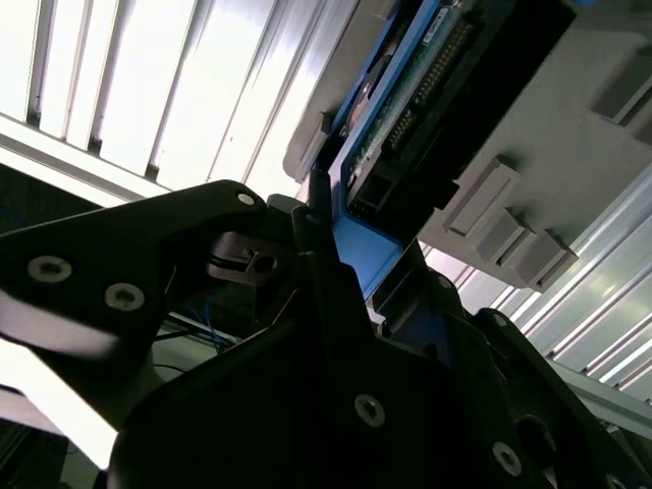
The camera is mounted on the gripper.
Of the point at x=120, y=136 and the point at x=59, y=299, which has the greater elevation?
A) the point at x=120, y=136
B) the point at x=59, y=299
B
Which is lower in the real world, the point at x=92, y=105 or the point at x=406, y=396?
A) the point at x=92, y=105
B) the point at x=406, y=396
A
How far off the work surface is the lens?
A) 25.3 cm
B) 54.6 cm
A
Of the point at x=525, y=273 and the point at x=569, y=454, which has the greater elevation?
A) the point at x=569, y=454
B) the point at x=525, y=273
A
